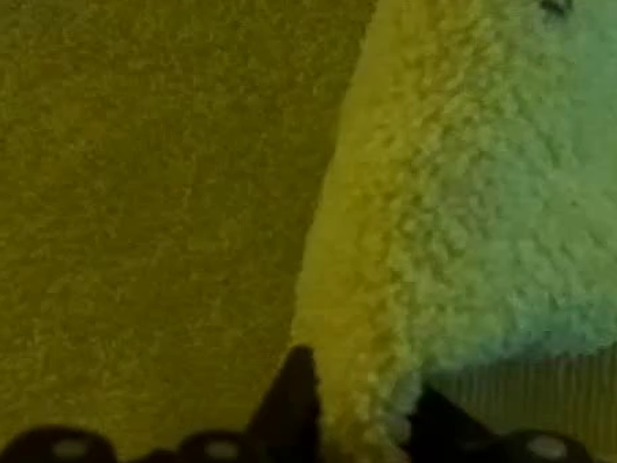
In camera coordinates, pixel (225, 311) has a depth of 20.8 cm.
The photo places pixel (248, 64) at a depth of 20.8 cm.
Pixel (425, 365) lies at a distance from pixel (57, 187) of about 9.4 cm.
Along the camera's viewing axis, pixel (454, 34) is 16.4 cm out.
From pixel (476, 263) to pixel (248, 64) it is 7.3 cm.
